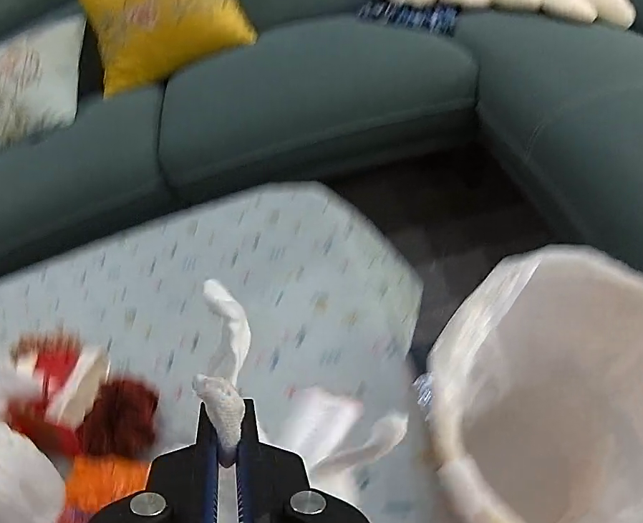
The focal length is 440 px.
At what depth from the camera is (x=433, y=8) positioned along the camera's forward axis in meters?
1.074

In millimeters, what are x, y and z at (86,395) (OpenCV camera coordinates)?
(-207, 119, 345)

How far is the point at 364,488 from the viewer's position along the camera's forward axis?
0.936 ft

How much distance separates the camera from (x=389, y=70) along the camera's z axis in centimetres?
88.0

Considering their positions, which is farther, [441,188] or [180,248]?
[441,188]

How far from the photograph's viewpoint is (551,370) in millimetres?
436

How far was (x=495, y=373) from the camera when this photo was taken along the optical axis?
42.4 cm

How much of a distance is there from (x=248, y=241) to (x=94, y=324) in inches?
7.66

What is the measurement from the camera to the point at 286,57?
37.47 inches

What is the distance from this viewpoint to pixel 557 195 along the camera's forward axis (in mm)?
678

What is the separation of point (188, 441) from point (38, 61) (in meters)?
1.188

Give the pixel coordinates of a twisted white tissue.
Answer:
(224, 400)

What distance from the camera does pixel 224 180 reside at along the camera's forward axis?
35.16 inches

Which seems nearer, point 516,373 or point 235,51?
point 516,373

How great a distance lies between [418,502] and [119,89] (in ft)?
3.962

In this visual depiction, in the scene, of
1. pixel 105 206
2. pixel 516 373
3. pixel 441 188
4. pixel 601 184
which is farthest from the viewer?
pixel 441 188

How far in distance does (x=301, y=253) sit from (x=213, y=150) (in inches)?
19.35

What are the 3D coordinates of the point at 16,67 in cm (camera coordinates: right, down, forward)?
(-83.2, -59.5, 97.0)
